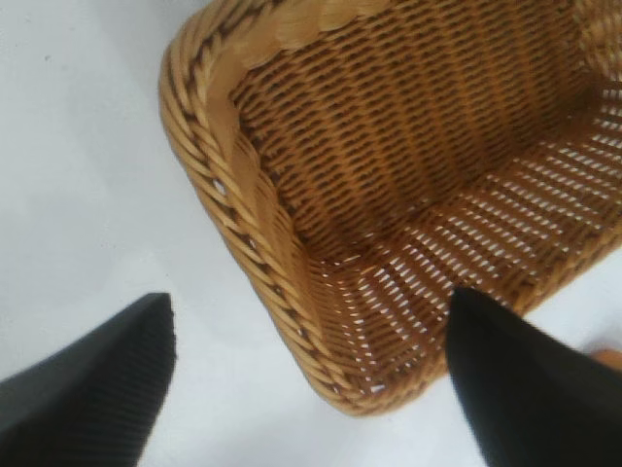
The estimated depth of the spot at (x=325, y=442) from the camera is 0.36 m.
Comparing the spot at (x=355, y=393) with the spot at (x=65, y=442), the nearer to the camera is the spot at (x=65, y=442).
The spot at (x=65, y=442) and the spot at (x=501, y=283) are 0.22 m apart.
The distance from the camera to the spot at (x=52, y=268) comes out to 0.25 m.
